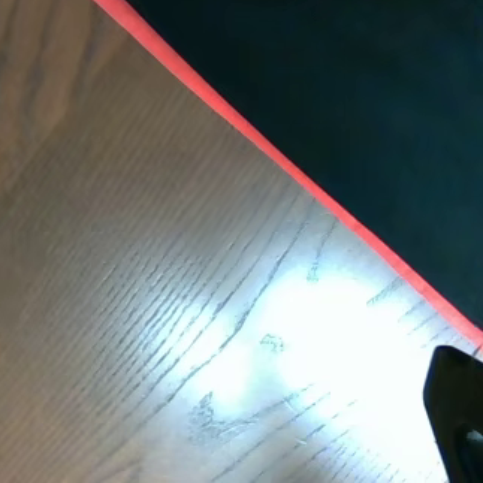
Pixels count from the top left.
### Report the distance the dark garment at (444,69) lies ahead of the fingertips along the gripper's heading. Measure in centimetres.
~19.9 cm

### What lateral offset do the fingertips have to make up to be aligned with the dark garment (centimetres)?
14.1 cm to the right

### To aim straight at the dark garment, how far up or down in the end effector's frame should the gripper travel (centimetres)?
3.3 cm up

